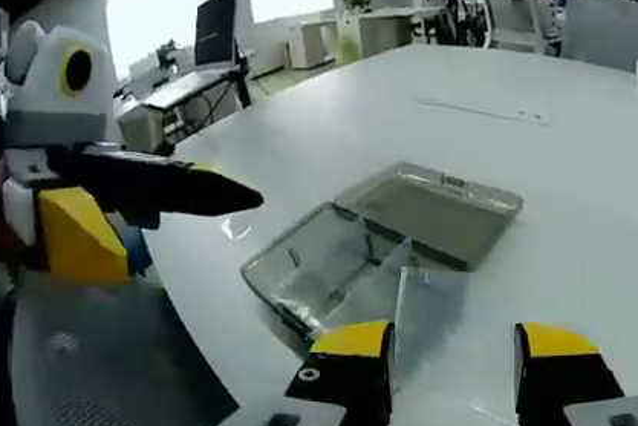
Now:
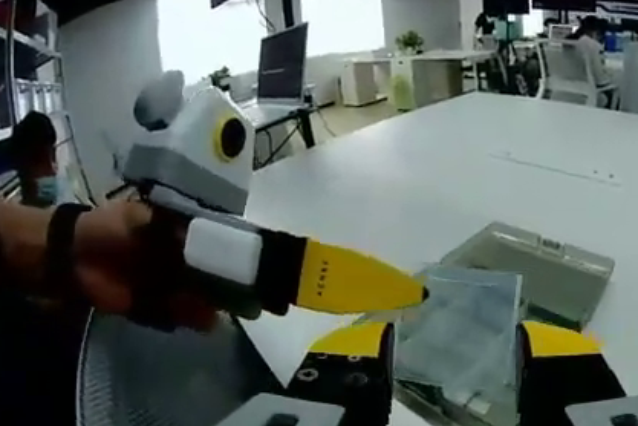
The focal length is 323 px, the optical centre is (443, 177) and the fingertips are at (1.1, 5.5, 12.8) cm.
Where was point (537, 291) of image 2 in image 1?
[431, 230]
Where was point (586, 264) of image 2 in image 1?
[491, 201]
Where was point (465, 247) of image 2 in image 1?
[366, 187]
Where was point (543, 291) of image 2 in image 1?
[436, 230]
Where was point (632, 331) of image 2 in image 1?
[540, 275]
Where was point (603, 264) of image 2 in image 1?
[509, 201]
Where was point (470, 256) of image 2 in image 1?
[371, 196]
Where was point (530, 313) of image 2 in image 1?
[415, 252]
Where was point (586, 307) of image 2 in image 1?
[482, 245]
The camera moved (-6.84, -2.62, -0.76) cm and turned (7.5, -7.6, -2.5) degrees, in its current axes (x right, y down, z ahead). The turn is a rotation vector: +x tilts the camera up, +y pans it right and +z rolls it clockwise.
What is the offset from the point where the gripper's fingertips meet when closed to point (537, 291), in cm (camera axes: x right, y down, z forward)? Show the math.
In image 1: (431, 230)
Lens distortion: too large to triangulate
Depth by eye ≈ 30.2 cm
Right of the camera ≈ 9.5 cm
Down from the camera ≈ 11.6 cm
From the fingertips = (right, down, depth) - fingertips = (9.5, 11.6, 30.2) - (1.1, 5.5, 12.8) = (8.4, 6.1, 17.4) cm
Between the fingers? no
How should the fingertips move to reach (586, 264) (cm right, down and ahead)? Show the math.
In image 1: (491, 201)
Lens distortion: too large to triangulate
Depth by eye ≈ 33.2 cm
Right of the camera ≈ 16.3 cm
Down from the camera ≈ 9.9 cm
From the fingertips = (right, down, depth) - fingertips = (16.3, 9.9, 33.2) - (1.1, 5.5, 12.8) = (15.2, 4.4, 20.4) cm
Between the fingers? no
